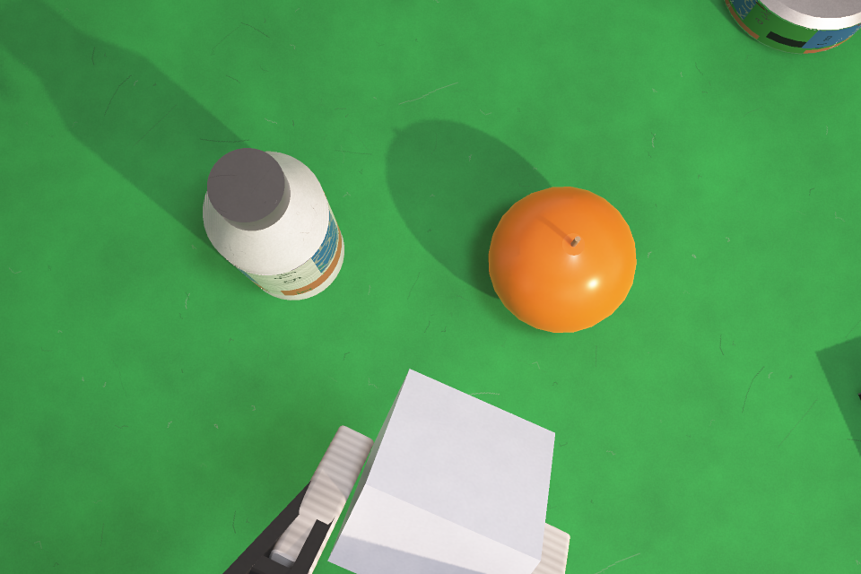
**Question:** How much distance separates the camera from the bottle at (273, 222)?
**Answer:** 31.5 cm

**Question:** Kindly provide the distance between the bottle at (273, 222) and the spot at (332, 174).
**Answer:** 11.7 cm

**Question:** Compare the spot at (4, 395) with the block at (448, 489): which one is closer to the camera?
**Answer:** The block at (448, 489)

